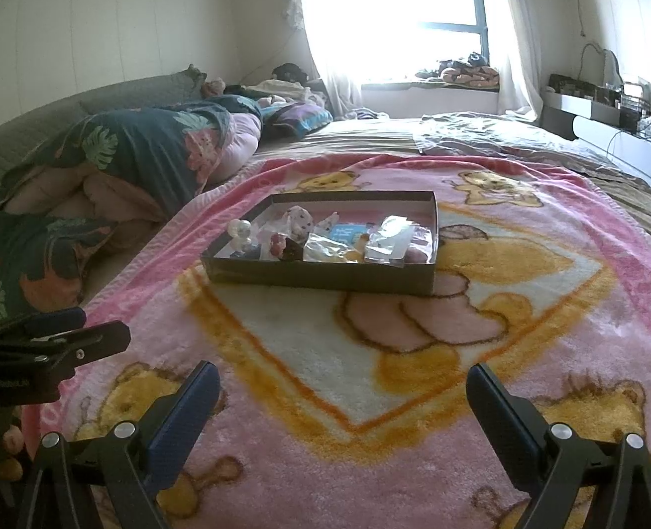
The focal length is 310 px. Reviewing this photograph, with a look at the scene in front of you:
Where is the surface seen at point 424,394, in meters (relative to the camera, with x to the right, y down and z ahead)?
(0.075, 0.100, 0.211)

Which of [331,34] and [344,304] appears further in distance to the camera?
[331,34]

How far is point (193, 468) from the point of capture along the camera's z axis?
17.5cm

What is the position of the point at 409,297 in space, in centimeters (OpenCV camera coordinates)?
(9.0, 3.5, 31.7)

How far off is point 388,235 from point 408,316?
0.308ft

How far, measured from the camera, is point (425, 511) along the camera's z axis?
132mm

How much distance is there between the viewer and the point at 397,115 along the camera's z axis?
258.0cm

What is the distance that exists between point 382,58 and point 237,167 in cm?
250.8

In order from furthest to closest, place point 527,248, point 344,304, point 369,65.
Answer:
point 369,65 → point 527,248 → point 344,304

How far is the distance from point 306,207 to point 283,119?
975 millimetres

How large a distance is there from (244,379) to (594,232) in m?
0.548

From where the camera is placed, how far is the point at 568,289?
0.274 m

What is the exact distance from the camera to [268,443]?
0.190 metres

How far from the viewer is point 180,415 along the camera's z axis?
80mm

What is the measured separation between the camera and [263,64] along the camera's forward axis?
2482 millimetres

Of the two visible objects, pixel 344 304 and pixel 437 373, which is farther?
pixel 344 304

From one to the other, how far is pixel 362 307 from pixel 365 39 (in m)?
3.151

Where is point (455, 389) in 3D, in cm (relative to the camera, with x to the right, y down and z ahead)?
(10.1, 9.7, 20.9)

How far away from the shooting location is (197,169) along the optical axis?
64.1cm

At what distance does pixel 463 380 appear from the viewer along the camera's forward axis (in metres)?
0.215

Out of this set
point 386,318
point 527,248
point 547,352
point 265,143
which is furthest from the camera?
point 265,143

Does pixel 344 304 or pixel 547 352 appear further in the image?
pixel 344 304

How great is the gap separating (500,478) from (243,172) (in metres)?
0.826
